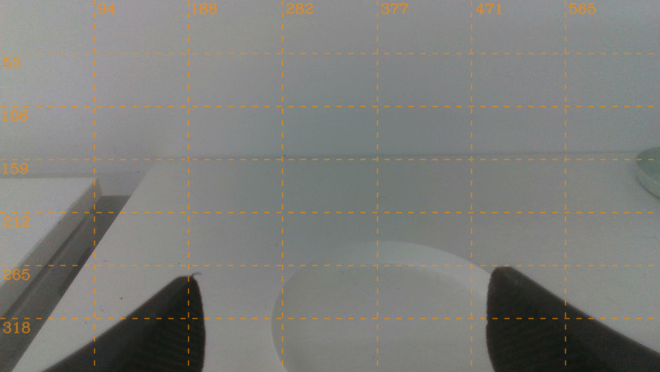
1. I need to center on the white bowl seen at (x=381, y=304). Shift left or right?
Should be right.
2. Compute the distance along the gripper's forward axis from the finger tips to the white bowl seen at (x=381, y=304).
22.3 cm ahead.
